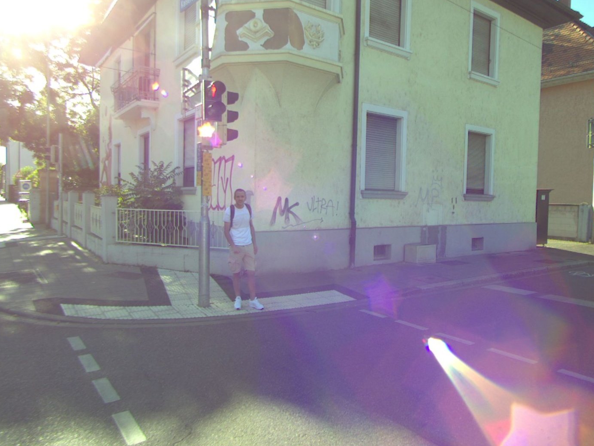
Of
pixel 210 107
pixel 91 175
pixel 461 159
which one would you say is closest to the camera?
pixel 210 107

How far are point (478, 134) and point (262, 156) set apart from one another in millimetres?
7533

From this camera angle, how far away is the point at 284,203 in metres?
8.45

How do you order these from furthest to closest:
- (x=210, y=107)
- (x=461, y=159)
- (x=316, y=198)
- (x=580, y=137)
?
(x=580, y=137) > (x=461, y=159) > (x=316, y=198) > (x=210, y=107)

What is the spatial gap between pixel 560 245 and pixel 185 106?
13802 millimetres

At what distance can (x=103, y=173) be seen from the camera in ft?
62.0

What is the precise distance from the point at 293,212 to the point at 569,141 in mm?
18110

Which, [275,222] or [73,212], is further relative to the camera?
[73,212]

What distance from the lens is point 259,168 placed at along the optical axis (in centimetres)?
809

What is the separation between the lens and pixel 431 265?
9728mm

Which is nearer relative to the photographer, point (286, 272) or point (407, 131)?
point (286, 272)

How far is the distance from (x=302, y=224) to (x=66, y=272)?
458cm

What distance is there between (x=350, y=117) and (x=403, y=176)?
85.6 inches

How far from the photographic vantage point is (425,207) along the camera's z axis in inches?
434

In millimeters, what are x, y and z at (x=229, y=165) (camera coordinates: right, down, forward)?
(-1428, -1166, 8927)

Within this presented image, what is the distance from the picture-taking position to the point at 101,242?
389 inches

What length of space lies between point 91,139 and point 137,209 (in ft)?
48.3

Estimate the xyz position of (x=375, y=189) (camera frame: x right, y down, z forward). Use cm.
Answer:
(179, -74, 976)

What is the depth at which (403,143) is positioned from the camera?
10378mm

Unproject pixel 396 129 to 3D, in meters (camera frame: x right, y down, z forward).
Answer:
(2.44, -2.21, 10.43)

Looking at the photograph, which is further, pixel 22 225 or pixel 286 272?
pixel 22 225

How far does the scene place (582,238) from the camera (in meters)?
17.2

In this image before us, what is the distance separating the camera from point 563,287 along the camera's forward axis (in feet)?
27.1
